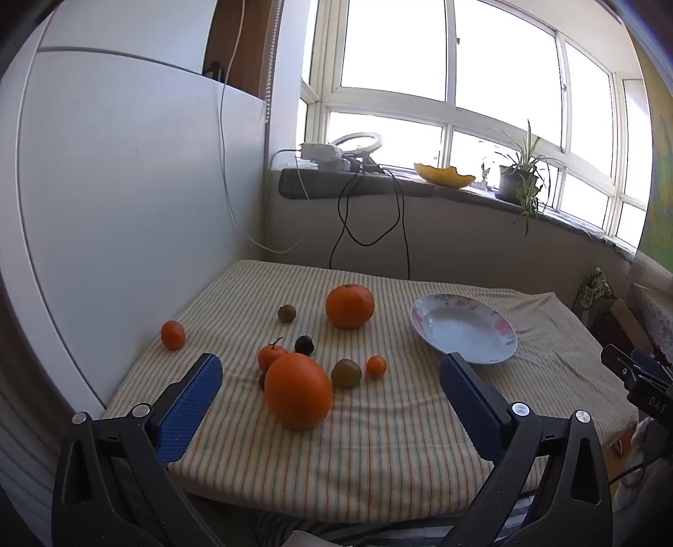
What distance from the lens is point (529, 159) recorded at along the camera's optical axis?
57.9 cm

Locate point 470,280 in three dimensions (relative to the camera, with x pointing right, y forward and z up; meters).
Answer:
(0.421, 0.707, -0.002)

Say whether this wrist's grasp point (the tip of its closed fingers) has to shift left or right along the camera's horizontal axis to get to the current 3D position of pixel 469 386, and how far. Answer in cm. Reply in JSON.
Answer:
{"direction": "right", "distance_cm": 4.7}

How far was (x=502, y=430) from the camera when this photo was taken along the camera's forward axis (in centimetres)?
5.3

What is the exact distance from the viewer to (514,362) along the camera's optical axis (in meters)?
0.30

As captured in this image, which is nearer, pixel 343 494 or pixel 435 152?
pixel 343 494

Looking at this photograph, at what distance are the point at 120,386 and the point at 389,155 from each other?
1468 millimetres

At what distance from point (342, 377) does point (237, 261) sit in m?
0.41

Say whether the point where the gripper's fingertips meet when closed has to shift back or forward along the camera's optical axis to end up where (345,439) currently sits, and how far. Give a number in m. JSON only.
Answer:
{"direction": "forward", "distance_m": 0.081}

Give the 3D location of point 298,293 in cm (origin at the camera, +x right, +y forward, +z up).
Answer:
(-5.7, 45.2, -2.3)

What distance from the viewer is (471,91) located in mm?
1022

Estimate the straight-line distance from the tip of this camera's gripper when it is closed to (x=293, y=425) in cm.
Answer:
12.9

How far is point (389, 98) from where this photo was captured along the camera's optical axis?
110.3 centimetres

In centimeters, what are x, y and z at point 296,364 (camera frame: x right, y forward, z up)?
(-3.2, 22.7, -7.7)

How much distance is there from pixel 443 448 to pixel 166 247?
43.5 centimetres

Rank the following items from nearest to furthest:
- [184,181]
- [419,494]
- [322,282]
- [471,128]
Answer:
[419,494], [184,181], [322,282], [471,128]

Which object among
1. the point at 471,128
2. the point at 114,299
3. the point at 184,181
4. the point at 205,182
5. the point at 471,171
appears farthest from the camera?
the point at 471,171

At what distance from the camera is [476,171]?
47.02 inches

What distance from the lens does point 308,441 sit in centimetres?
20.9

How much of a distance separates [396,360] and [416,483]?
0.17 metres

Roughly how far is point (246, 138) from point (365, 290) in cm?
44.1

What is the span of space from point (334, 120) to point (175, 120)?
3.872 feet

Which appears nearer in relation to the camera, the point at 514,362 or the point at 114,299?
the point at 114,299

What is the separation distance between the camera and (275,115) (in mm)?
614

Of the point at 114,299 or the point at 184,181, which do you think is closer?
the point at 114,299

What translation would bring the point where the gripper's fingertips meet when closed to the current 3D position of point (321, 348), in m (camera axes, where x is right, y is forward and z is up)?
(-0.013, 0.204, -0.056)

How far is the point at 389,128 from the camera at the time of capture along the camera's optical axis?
121.8cm
